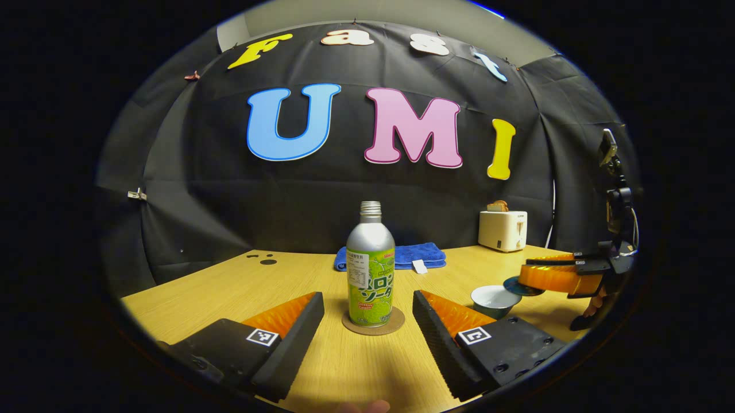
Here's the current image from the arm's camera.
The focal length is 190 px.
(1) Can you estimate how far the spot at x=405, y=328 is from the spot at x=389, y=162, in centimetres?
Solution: Around 50.1 centimetres.
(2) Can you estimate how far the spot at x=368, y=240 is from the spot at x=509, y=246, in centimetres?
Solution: Around 57.9 centimetres.
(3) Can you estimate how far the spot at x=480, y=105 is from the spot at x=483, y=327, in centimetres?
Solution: Around 84.9 centimetres.
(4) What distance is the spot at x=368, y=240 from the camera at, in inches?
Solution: Looks like 7.9 inches.
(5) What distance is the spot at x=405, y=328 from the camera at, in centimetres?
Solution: Estimated at 21.5 centimetres.
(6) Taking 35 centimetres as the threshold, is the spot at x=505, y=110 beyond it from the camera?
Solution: Yes.
